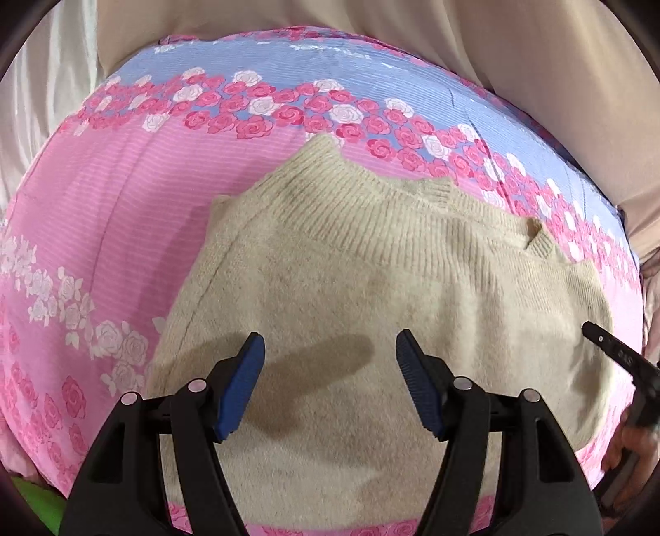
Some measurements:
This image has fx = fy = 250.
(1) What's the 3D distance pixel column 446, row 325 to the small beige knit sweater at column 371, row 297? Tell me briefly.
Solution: 52 millimetres
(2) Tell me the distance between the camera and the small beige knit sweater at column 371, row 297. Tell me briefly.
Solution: Approximately 143 millimetres.
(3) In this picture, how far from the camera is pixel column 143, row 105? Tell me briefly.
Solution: Looks like 201 millimetres.
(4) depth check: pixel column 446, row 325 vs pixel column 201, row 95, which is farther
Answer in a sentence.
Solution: I'd go with pixel column 201, row 95.
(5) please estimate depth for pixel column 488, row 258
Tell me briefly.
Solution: Around 168 millimetres.
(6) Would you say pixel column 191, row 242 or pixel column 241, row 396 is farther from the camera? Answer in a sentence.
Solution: Pixel column 191, row 242 is further away.
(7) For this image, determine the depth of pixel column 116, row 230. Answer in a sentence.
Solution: The camera is 152 millimetres from pixel column 116, row 230.
